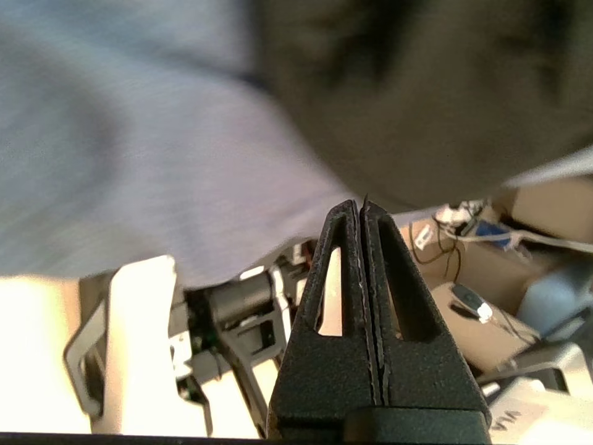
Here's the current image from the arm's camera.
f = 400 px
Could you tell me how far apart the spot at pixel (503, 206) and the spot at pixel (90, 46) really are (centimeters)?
165.9

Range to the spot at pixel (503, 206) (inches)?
60.4

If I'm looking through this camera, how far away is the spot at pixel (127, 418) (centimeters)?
61.1

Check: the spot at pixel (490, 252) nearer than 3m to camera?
Yes.

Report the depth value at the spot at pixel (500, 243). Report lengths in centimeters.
157.1

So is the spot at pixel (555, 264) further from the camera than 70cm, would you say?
Yes.

